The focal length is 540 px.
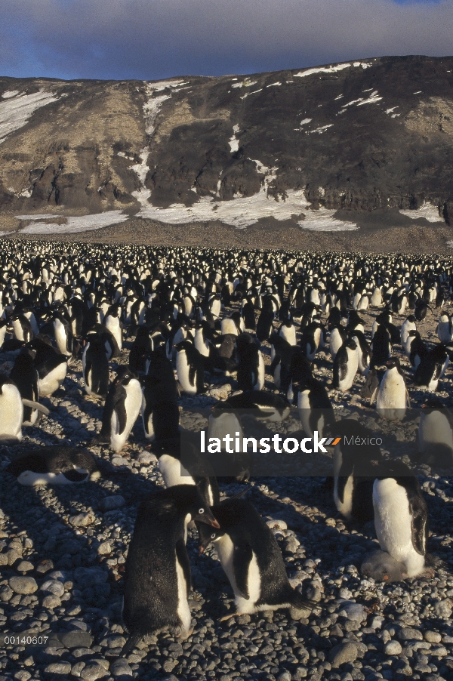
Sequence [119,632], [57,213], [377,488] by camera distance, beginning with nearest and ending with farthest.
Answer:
[119,632] < [377,488] < [57,213]

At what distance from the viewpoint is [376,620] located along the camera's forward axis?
337cm

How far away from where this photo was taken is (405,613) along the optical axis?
136 inches

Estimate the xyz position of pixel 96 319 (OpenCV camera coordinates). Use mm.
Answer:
(-2961, -472, 12297)

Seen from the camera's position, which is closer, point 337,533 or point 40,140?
point 337,533

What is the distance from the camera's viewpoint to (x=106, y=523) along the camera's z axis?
4.48 m

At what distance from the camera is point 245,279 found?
20.7 metres

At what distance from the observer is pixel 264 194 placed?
64.3 meters

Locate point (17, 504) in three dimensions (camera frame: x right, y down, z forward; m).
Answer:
(-1.85, 1.45, 4.79)

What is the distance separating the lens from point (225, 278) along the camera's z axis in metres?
22.5

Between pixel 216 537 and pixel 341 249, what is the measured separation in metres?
47.2

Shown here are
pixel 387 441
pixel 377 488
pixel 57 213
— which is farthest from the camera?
pixel 57 213

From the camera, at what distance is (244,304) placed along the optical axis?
13.8 metres

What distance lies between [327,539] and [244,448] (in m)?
1.59

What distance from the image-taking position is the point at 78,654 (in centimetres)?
297

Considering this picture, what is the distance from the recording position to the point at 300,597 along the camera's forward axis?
3490 mm

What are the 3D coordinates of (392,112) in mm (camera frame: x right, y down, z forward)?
(22000, -30219, 71812)

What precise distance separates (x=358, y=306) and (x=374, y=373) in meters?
10.1

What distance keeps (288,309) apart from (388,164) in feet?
185

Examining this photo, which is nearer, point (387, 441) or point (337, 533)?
point (337, 533)

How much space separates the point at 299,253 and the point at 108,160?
40758 mm

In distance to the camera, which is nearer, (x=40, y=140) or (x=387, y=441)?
(x=387, y=441)

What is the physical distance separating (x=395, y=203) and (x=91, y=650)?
6163 centimetres
